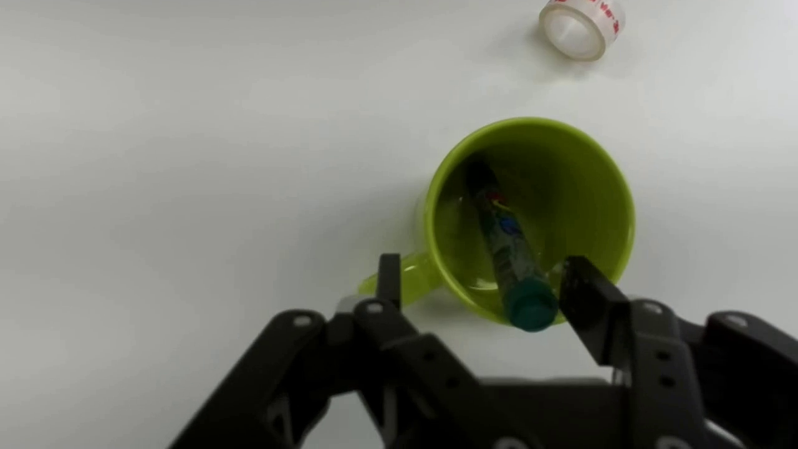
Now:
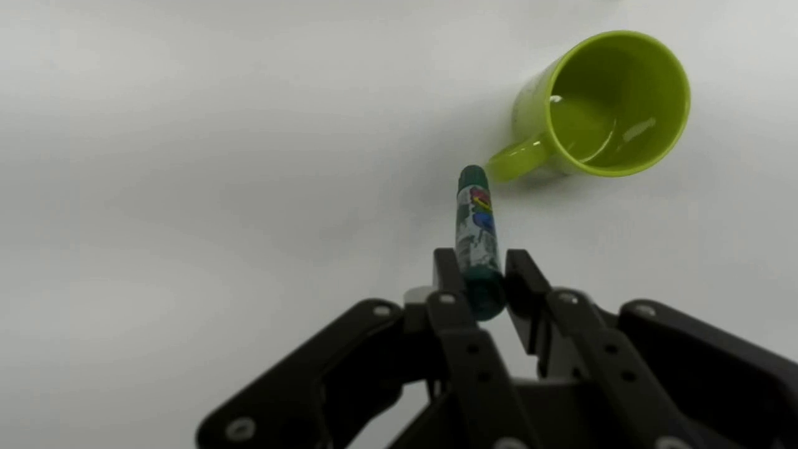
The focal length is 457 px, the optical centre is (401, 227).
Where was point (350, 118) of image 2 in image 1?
[189, 214]
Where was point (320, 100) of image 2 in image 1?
[151, 189]
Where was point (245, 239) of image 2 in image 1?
[21, 377]
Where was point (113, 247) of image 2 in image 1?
out of view
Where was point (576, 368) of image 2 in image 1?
on the gripper
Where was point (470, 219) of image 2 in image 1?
moved
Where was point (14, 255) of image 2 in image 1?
out of view
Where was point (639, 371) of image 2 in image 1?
on the gripper
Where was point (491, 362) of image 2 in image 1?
on the gripper
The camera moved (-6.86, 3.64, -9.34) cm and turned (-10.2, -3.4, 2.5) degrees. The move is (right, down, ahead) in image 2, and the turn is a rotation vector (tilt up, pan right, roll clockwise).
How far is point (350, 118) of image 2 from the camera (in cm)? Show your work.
In image 1: (189, 214)
Lens distortion: small
Corrected for the turn = (189, 214) rotated by (10.2, 3.4, -2.5) degrees = (215, 141)
Parallax in x = 215 − 350 = -135 px
Pixels from centre = 215 − 401 = -186 px
Depth = (focal length × move right − pixels from centre × move ahead) / parallax = (457 × (-6.86) − (-186) × (-9.34)) / (-135) = (-3135.02 − 1737.24) / (-135) = -4872.26 / (-135) = 36.1 cm
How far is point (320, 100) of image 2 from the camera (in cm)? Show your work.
In image 1: (151, 189)
Lens distortion: small
Corrected for the turn = (151, 189) rotated by (10.2, 3.4, -2.5) degrees = (176, 118)
Parallax in x = 176 − 320 = -144 px
Pixels from centre = 176 − 401 = -225 px
Depth = (focal length × move right − pixels from centre × move ahead) / parallax = (457 × (-6.86) − (-225) × (-9.34)) / (-144) = (-3135.02 − 2101.5) / (-144) = -5236.52 / (-144) = 36.4 cm
